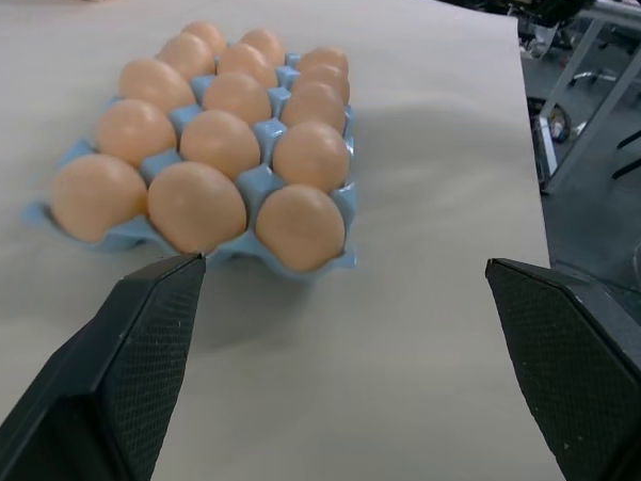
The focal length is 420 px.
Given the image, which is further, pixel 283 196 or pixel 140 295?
pixel 283 196

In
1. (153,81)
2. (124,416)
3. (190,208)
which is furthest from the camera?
(153,81)

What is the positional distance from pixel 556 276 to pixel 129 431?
0.08 metres

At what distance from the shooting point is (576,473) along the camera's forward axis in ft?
0.23

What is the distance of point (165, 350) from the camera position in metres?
0.08

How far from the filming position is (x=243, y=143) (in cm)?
21.0

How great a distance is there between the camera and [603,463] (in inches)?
2.48

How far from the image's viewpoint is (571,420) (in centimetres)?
7.0

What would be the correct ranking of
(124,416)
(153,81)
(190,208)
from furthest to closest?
(153,81), (190,208), (124,416)

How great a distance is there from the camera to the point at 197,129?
20.5cm

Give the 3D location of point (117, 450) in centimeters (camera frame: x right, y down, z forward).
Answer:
(-3.0, 3.1, 6.1)

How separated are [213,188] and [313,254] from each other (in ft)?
0.17

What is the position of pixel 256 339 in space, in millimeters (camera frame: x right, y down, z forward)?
(-27, 41, 175)

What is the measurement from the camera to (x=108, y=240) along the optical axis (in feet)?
0.58

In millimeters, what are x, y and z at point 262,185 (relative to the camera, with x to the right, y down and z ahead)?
(-28, -27, 200)

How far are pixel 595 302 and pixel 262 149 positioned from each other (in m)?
0.19

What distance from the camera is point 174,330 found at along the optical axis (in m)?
0.08

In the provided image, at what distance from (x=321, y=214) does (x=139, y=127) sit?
0.10m

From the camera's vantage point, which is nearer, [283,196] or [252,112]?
[283,196]

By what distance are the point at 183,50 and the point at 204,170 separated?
14.5cm

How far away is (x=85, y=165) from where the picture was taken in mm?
172

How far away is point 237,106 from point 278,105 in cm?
3.4

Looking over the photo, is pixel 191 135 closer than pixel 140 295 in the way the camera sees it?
No
